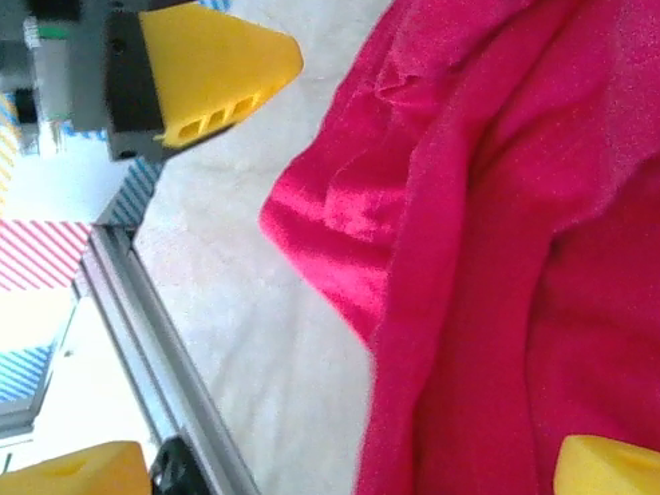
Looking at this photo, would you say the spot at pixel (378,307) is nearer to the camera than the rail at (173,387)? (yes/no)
Yes

